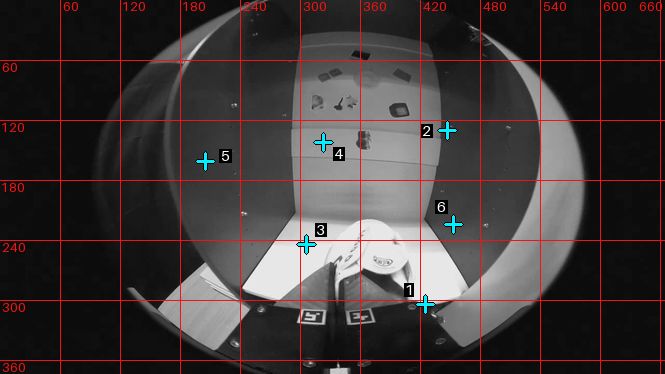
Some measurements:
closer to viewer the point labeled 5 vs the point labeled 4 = the point labeled 5
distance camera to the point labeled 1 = 16 cm
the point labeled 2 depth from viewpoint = 29 cm
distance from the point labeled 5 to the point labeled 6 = 40 cm
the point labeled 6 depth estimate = 27 cm
